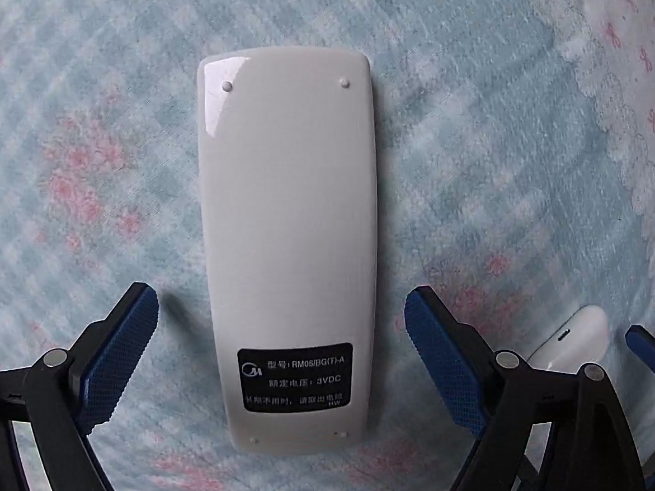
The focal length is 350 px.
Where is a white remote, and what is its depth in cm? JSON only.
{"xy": [287, 130], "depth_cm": 10.0}
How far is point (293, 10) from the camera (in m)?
0.110
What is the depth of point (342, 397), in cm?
10.9
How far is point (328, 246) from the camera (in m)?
0.104
